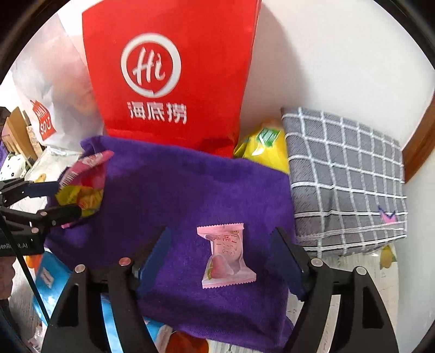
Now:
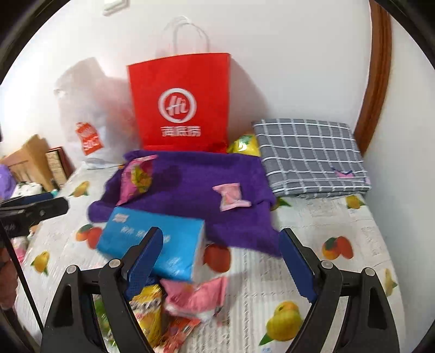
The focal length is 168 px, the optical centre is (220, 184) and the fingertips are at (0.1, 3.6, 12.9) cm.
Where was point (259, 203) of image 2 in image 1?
[271, 282]
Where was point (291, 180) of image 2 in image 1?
[331, 233]
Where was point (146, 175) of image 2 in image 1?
[90, 189]
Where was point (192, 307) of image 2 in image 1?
out of view
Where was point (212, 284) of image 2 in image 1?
out of view
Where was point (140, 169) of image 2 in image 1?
[79, 182]
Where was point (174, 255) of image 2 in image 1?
out of view
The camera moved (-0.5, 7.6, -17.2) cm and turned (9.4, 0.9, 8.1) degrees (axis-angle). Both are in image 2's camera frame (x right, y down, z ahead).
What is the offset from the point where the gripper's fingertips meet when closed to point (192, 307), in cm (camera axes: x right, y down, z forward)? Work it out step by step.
In image 1: out of view, so can't triangulate
Estimated depth ≈ 15.3 cm
Right of the camera ≈ -3.3 cm
Down from the camera ≈ 14.1 cm
From the fingertips = (right, down, depth) − fingertips = (-3.3, 14.1, 15.3) − (0.1, 3.6, 12.9) = (-3.4, 10.5, 2.4) cm
Is that point where the fingertips would close? no
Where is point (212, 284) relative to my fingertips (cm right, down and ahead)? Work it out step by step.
In image 1: out of view, so can't triangulate
Estimated depth ≈ 17.8 cm
Right of the camera ≈ -1.0 cm
Down from the camera ≈ 12.1 cm
From the fingertips = (right, down, depth) − fingertips = (-1.0, 12.1, 17.8) − (0.1, 3.6, 12.9) = (-1.1, 8.5, 4.9) cm
Is that point where the fingertips would close? no
